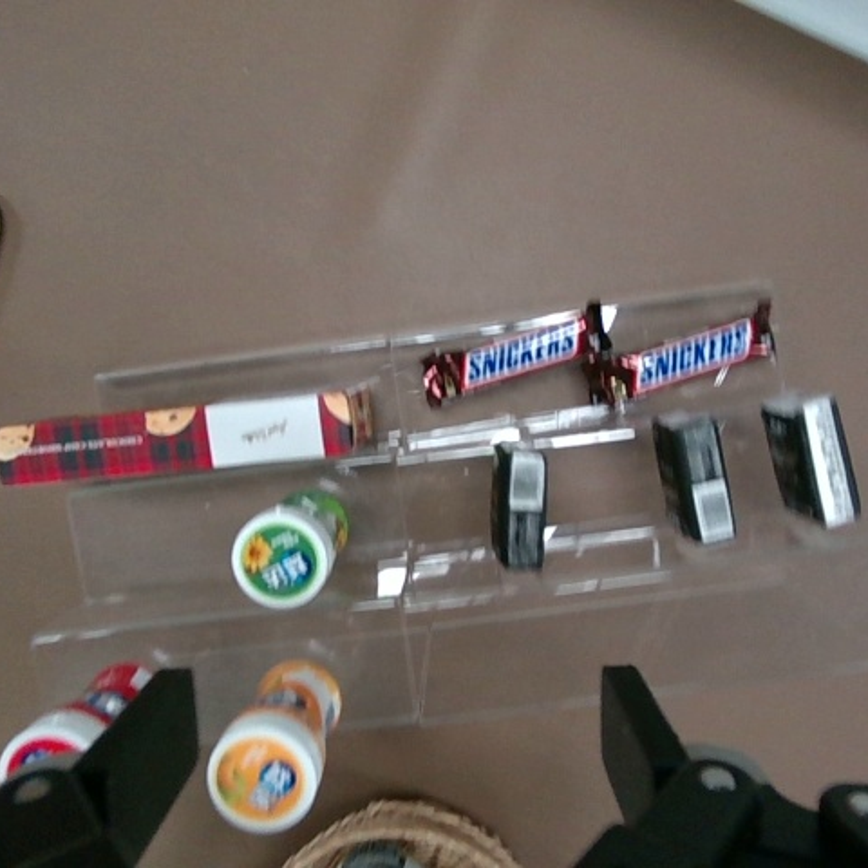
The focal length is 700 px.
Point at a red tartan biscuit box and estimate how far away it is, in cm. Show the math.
Location: (330, 424)
Opposite edges: (179, 408), (186, 471)
Size in the image = √((186 − 179)² + (471 − 408)²) = 63 px
True size ≈ 4.1 cm
Distance = focal length × true size ÷ size in the image = 700 × 4.1 ÷ 63 = 45.6 cm
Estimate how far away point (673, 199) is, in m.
0.53
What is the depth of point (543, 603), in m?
0.56
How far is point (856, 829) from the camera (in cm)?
8.5
